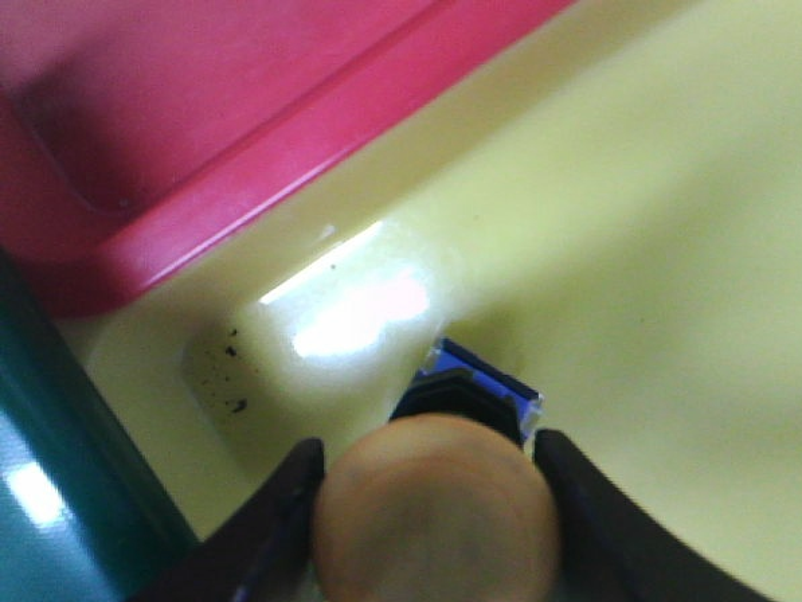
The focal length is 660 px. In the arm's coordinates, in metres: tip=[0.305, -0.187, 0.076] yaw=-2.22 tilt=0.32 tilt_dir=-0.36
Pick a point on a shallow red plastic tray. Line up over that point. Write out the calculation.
Shallow red plastic tray: at (163, 120)
Spot straight below the gripper: (443, 488)
Gap right in the image ≈ -0.077 m
Gap up in the image ≈ 0.080 m
Image right, in the arm's axes = (cos(yaw), sin(yaw)) = (cos(-2.22), sin(-2.22)) = (-0.605, -0.797)
Image up, in the arm's axes = (-sin(yaw), cos(yaw)) = (0.797, -0.605)
Move = gap right × image right + gap up × image up = -0.077 × (-0.605, -0.797) + 0.080 × (0.797, -0.605) = (0.110, 0.013) m
Target = tip + move = (0.305, -0.187) + (0.110, 0.013) = (0.415, -0.174) m
Length of the move = √(0.110² + 0.013²) = 0.111 m
Already lined up (within 0.02 m)? 0.111 ≥ 0.02, so no
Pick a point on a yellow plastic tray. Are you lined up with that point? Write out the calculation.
Yellow plastic tray: at (619, 211)
Spot straight below the gripper: (443, 488)
Gap right in the image ≈ 0.041 m
Gap up in the image ≈ 0.053 m
Image right, in the arm's axes = (cos(yaw), sin(yaw)) = (cos(-2.22), sin(-2.22)) = (-0.605, -0.797)
Image up, in the arm's axes = (-sin(yaw), cos(yaw)) = (0.797, -0.605)
Move = gap right × image right + gap up × image up = 0.041 × (-0.605, -0.797) + 0.053 × (0.797, -0.605) = (0.017, -0.065) m
Target = tip + move = (0.305, -0.187) + (0.017, -0.065) = (0.322, -0.252) m
Length of the move = √(0.017² + (-0.065)²) = 0.067 m
Lined up (within 0.02 m)? 0.067 ≥ 0.02, so no
